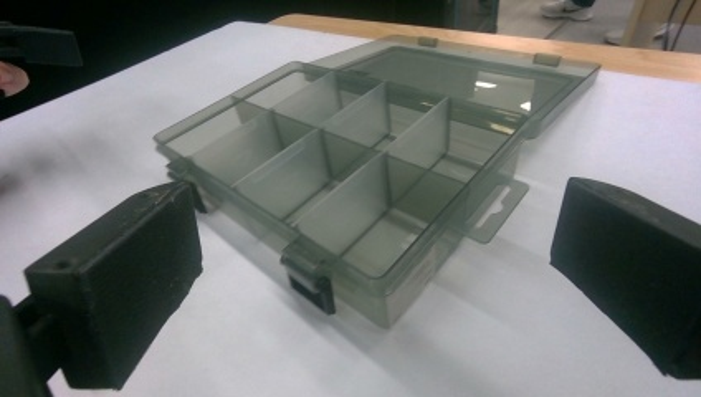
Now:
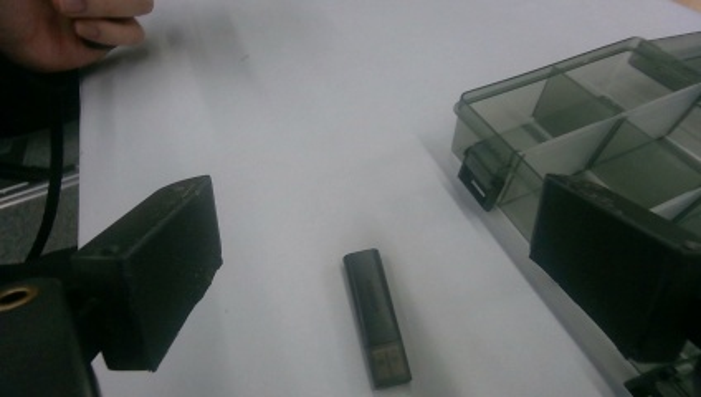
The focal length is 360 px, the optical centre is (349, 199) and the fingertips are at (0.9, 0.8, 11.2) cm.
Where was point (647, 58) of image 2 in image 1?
[317, 75]
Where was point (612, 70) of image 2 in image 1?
[290, 90]
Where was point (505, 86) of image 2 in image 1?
[195, 121]
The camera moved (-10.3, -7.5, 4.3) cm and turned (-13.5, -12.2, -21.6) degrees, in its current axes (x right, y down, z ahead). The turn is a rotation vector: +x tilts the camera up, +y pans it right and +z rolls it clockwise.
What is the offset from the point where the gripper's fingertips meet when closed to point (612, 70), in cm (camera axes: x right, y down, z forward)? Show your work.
Match in image 1: (290, 90)
Lens distortion: small
Corrected for the turn = (290, 90) rotated by (13.5, 12.2, 21.6) degrees = (430, -11)
Disparity in x = 430 - 612 = -182 px
Pixels from centre = 430 - 349 = 81 px
Depth = (focal length · move right - pixels from centre · move ahead) / disparity = (360 · (-10.3) - 81 · 4.3) / (-182) = (-3708 - 348.3) / (-182) = -4056.3 / (-182) = 22.3 cm
Right of the camera ≈ 16.5 cm
Down from the camera ≈ -8.1 cm
From the fingertips = (right, down, depth) - fingertips = (16.5, -8.1, 22.3) - (0.9, 0.8, 11.2) = (15.6, -8.9, 11.1) cm
Between the fingers? no
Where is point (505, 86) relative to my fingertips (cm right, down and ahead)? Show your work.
Match in image 1: (195, 121)
Lens distortion: small
Corrected for the turn = (195, 121) rotated by (13.5, 12.2, 21.6) degrees = (324, -6)
Disparity in x = 324 - 505 = -181 px
Pixels from centre = 324 - 349 = -25 px
Depth = (focal length · move right - pixels from centre · move ahead) / disparity = (360 · (-10.3) - (-25) · 4.3) / (-181) = (-3708 - (-107.5)) / (-181) = -3600.5 / (-181) = 19.9 cm
Right of the camera = (x - centre x) · depth / focal length = (505 - 349) · 19.9 / 360 = 8.6 cm
Down from the camera = (y - centre y) · depth / focal length = (86 - 199) · 19.9 / 360 = -6.2 cm
From the fingertips = (right, down, depth) - fingertips = (8.6, -6.2, 19.9) - (0.9, 0.8, 11.2) = (7.7, -7.0, 8.7) cm
Between the fingers? no
